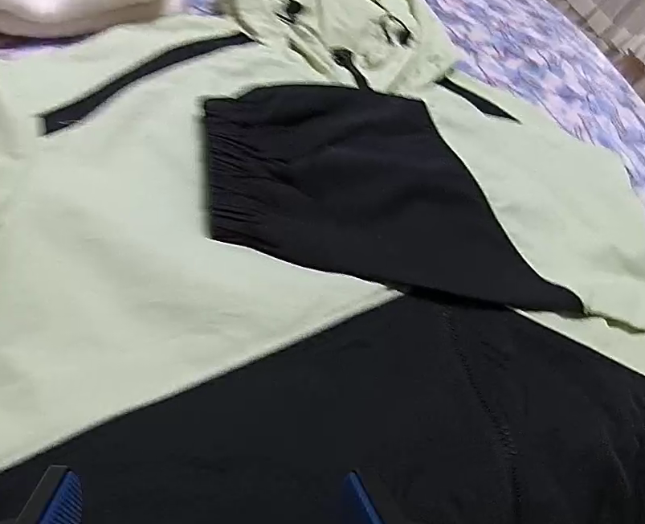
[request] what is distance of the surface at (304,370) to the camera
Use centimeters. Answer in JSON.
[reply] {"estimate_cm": 22.1}
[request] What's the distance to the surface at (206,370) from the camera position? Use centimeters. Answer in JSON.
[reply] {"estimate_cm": 20.9}
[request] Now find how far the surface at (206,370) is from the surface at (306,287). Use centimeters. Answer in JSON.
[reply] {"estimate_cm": 7.0}
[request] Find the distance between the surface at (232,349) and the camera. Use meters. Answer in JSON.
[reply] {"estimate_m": 0.219}
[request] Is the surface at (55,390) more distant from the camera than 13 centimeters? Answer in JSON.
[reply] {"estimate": true}
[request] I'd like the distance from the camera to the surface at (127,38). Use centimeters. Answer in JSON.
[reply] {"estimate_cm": 35.7}
